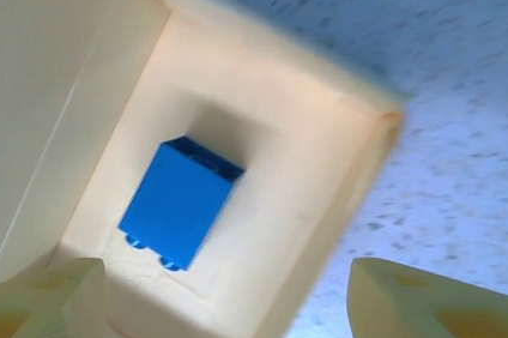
### Which side should I shove the box at (19, 65) from, left or right, so it slides out of the frame across the closer side edge?
Right.

### If the photo were rotated 180 degrees, which side would the box at (19, 65) end up on, right or left?
Right.

